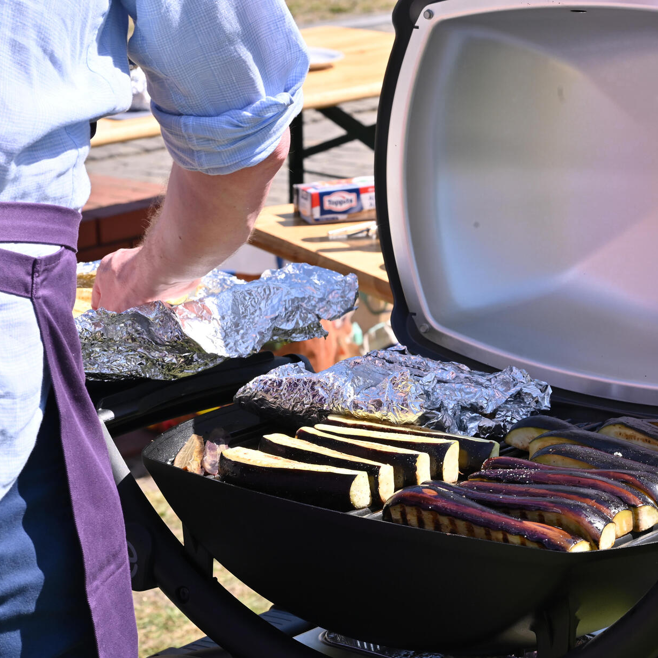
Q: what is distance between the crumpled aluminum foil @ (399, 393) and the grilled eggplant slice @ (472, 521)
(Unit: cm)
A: The real-world distance between the crumpled aluminum foil @ (399, 393) and the grilled eggplant slice @ (472, 521) is approximately 28.1 cm.
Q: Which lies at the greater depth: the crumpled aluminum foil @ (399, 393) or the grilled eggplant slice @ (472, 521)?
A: Out of the crumpled aluminum foil @ (399, 393) and the grilled eggplant slice @ (472, 521), the one further from the camera is the crumpled aluminum foil.
